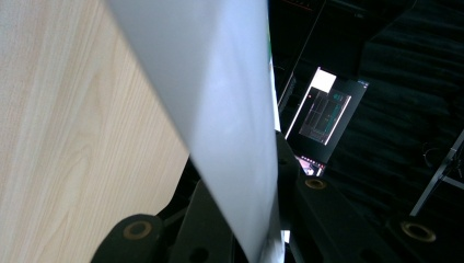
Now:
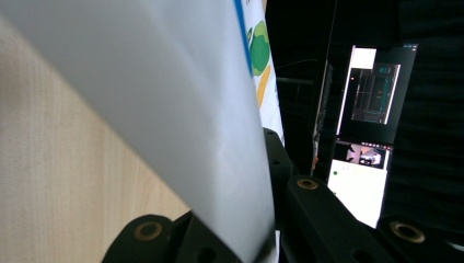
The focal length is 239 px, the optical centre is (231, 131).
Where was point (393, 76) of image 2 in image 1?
[343, 104]
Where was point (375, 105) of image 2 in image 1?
[322, 126]
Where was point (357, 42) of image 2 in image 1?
[322, 65]
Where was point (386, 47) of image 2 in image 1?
[344, 77]
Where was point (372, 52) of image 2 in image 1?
[332, 77]
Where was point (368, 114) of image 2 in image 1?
[314, 132]
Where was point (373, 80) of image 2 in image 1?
[326, 103]
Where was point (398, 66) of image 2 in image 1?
[349, 97]
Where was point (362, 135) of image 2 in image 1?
[304, 149]
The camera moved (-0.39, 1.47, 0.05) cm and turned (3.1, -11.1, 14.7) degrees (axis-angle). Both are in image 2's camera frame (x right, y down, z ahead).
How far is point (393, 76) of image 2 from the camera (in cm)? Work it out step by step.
Match in image 1: (343, 104)
Lens distortion: small
With the camera's turn undone = (343, 104) rotated by (-3.1, 11.1, -14.7) degrees = (394, 78)
Disparity in y = 78 - 76 = 2 px, too small to triangulate
Estimated depth ≈ 150.0 cm
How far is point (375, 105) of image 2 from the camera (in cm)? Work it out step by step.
Match in image 1: (322, 126)
Lens distortion: small
With the camera's turn undone = (322, 126) rotated by (-3.1, 11.1, -14.7) degrees = (376, 108)
Disparity in y = 108 - 105 = 3 px, too small to triangulate
Estimated depth ≈ 154.1 cm
